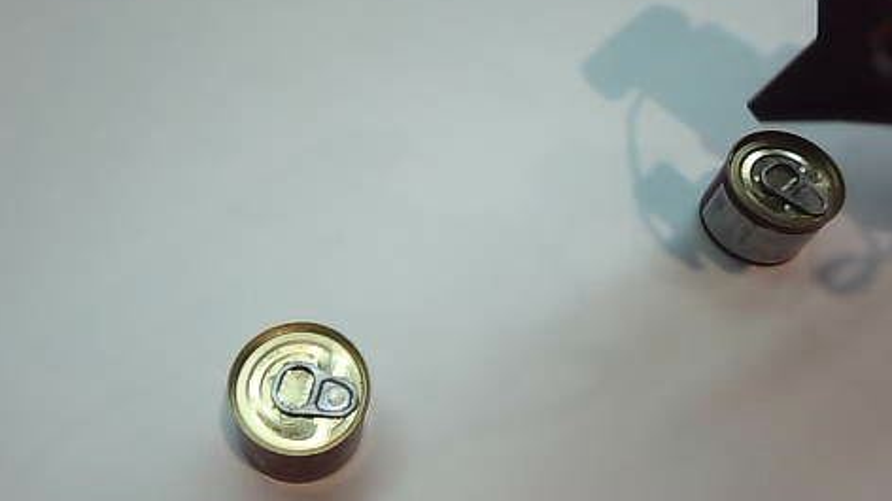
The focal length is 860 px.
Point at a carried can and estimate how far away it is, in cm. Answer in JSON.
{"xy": [775, 191], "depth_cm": 39.4}
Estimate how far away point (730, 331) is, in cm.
39.6
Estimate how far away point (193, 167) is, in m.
0.420
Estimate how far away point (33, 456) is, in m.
0.341
